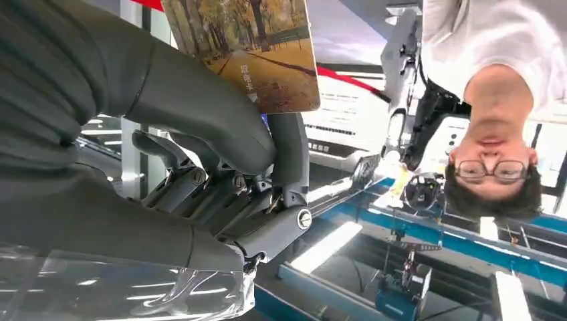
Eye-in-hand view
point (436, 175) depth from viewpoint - 1.82 m
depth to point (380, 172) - 5.05 m
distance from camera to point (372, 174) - 4.89 m
